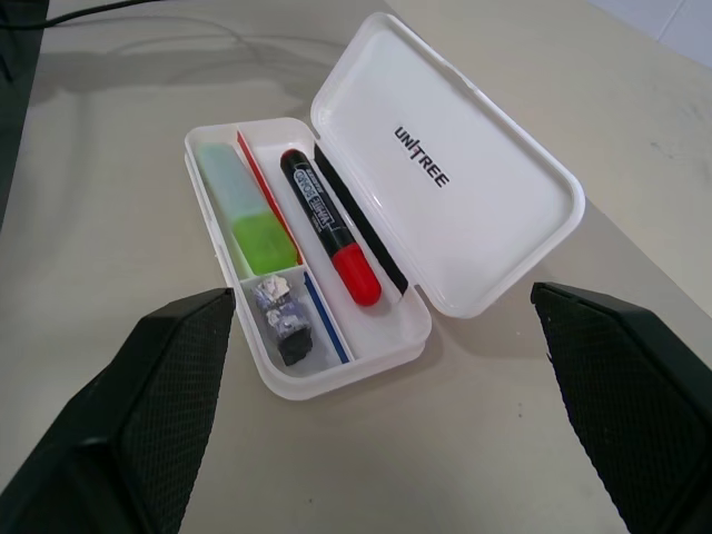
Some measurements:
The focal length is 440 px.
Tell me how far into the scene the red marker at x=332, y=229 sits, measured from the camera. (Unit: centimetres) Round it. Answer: about 26 centimetres
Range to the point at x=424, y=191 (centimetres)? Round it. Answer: about 25 centimetres
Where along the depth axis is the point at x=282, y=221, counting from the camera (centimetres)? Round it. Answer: about 26 centimetres
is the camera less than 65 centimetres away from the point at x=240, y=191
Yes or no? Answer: yes
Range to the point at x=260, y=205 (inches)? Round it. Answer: about 10 inches
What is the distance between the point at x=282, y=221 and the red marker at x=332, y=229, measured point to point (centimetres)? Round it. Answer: about 3 centimetres
